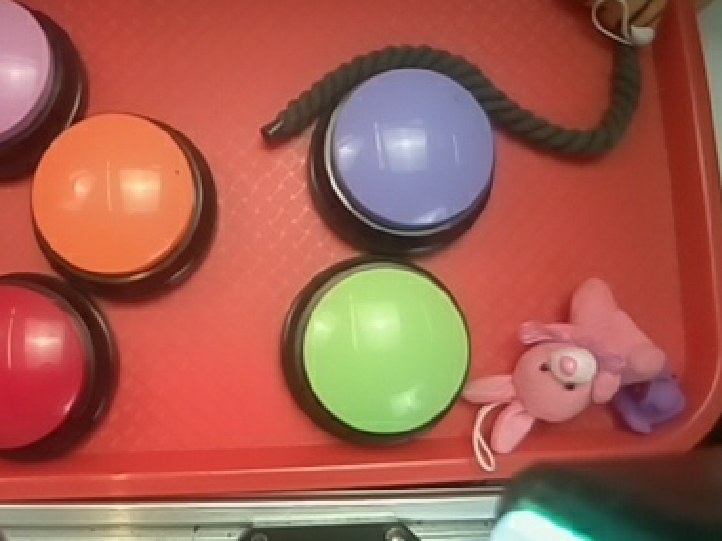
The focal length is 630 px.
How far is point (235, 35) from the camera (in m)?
0.310
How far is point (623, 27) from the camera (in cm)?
29.3
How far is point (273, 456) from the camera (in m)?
0.292
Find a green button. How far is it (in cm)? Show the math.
Location: (383, 338)
Opposite edges: (384, 263), (384, 435)
Span in pixels = 435 - 263 = 172 px
Physical span ≈ 7.4 cm
Distance = focal length · physical span / span in pixels = 630 · 7.4 / 172 = 27.1 cm
